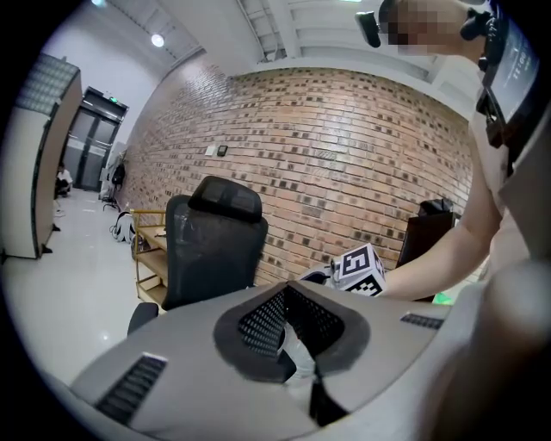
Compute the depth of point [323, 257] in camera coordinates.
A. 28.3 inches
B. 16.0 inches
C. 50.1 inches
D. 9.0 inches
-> A
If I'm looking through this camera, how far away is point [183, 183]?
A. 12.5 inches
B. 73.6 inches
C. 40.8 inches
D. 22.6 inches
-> C
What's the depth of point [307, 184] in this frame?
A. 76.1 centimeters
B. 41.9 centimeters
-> A
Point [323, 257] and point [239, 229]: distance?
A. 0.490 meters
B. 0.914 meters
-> A
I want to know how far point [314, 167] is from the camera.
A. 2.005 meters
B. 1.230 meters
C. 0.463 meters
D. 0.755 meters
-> D
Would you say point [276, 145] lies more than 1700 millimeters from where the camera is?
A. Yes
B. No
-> B
